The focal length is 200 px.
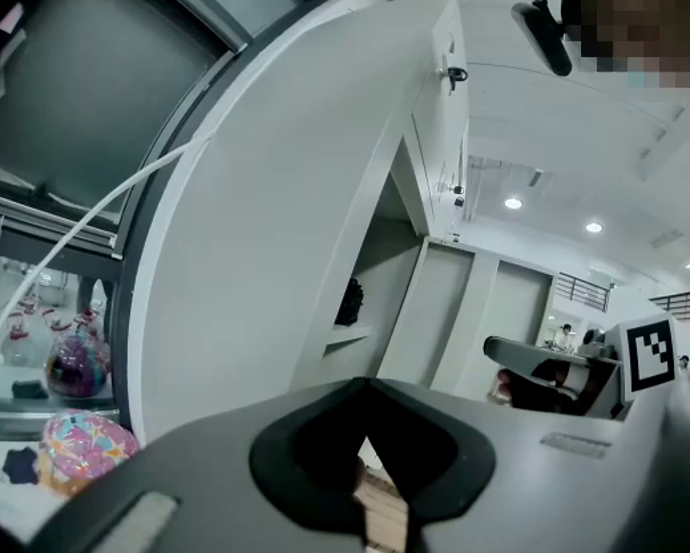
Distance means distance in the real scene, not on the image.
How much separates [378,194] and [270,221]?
0.09 metres

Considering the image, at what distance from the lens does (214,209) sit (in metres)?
0.22

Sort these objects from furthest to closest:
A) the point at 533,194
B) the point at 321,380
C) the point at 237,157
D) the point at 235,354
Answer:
the point at 533,194 → the point at 321,380 → the point at 237,157 → the point at 235,354

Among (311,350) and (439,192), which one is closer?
(311,350)

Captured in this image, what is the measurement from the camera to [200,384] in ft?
0.57

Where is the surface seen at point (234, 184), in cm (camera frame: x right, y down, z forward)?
(-13.0, -10.8, 21.2)

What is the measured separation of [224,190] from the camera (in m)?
0.22

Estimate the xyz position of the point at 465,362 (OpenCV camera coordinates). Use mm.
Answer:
(199, 142, 281)

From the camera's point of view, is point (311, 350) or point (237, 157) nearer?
point (311, 350)

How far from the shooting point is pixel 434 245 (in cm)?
35.7

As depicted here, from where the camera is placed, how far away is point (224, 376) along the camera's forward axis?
154 millimetres

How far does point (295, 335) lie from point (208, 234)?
18.5 centimetres

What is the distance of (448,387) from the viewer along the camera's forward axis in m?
0.28

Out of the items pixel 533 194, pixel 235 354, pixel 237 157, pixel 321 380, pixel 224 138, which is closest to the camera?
pixel 235 354

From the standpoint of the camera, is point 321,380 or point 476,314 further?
point 321,380

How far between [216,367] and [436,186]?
0.39m

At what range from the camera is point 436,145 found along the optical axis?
244 mm

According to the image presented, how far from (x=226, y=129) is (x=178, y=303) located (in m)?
0.31

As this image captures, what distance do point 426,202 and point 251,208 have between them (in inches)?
9.06

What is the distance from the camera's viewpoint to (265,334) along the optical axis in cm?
13.6

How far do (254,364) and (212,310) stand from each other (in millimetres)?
84

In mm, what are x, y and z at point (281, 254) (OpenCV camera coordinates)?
(-47, -16, 144)

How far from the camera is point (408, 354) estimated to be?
337 mm
